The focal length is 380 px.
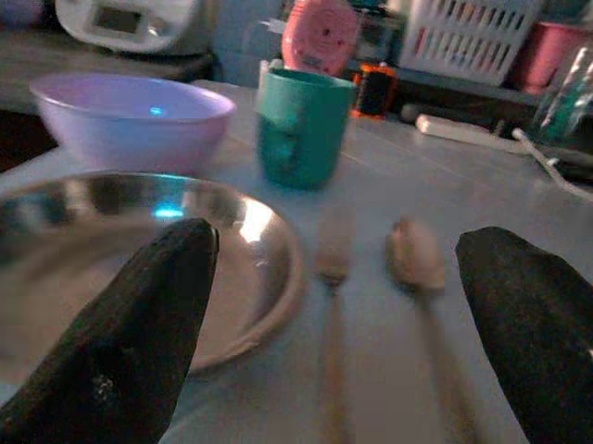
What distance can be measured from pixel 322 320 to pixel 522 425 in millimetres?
116

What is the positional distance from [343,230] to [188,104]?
18.5cm

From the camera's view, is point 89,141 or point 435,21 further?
point 435,21

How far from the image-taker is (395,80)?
24.56 inches

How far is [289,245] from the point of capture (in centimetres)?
19.5

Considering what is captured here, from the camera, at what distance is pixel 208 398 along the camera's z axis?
13.7cm

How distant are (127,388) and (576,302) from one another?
76mm

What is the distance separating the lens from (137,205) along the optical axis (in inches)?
8.70

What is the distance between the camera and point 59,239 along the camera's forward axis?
0.19 m

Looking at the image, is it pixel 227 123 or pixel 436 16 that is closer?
pixel 227 123

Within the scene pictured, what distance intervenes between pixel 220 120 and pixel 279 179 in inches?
2.82

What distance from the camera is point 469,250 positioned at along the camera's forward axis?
9.3 cm

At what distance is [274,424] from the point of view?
134mm

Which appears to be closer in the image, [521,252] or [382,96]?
[521,252]

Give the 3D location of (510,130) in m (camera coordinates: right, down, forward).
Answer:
(0.337, -0.139, 0.588)

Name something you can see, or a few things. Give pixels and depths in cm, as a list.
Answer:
- plate (93,264): 19.0 cm
- fork (332,264): 22.5 cm

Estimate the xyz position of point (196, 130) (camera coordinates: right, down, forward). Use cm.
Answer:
(-6.7, -5.8, 24.6)

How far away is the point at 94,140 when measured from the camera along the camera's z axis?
0.23 meters
